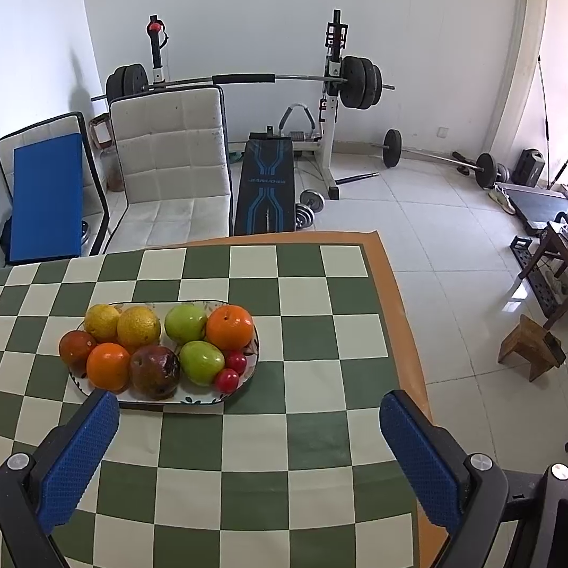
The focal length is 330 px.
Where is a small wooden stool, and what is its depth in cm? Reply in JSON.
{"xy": [520, 344], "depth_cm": 102.2}
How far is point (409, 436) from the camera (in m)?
0.086
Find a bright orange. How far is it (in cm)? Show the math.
Pixel: (230, 323)
Endpoints: (206, 327), (253, 327)
Size in pixels = 253 − 206 = 47 px
Physical size ≈ 6.1 cm
Distance from the camera = focal length × physical size ÷ size in pixels = 330 × 6.1 ÷ 47 = 42.8 cm
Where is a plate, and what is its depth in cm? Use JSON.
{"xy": [190, 394], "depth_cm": 39.8}
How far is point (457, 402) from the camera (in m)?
1.066
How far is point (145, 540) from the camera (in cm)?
29.7
